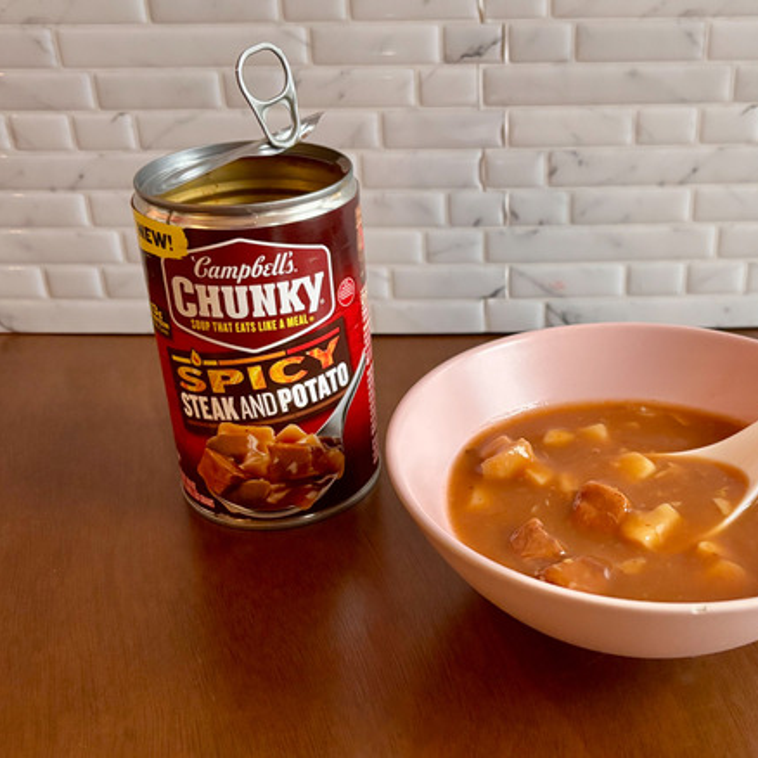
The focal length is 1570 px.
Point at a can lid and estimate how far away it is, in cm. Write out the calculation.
Pixel: (262, 116)
Edges: (161, 191), (293, 85)
Size in the image = sqrt((293 - 161)^2 + (191 - 85)^2) = 169 px
Physical size: about 5.7 cm
Distance = focal length * physical size / size in the image = 1570 * 5.7 / 169 = 53.0 cm
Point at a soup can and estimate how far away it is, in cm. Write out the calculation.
Pixel: (262, 329)
Edges: (234, 142), (289, 526)
Size in the image = sqrt((289 - 234)^2 + (526 - 142)^2) = 388 px
Physical size: about 13.1 cm
Distance = focal length * physical size / size in the image = 1570 * 13.1 / 388 = 53.0 cm
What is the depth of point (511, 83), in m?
0.662
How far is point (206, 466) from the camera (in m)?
0.546
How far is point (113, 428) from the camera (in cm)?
64.2
